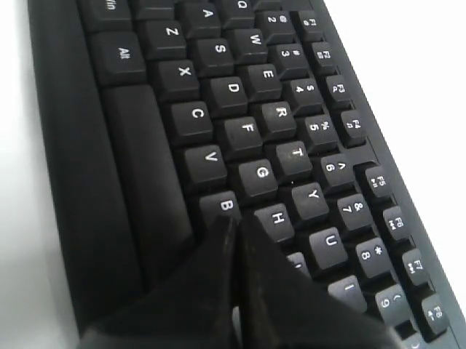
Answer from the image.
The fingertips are 1.0 inches off the table.
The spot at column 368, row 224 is 0.9 inches above the table.
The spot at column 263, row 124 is 0.8 inches above the table.
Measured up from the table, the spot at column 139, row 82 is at 0.7 inches.
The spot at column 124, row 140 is 0.7 inches above the table.
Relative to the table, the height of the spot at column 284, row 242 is 0.8 inches.
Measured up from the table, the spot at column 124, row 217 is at 0.6 inches.
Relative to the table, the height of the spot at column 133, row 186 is 0.7 inches.
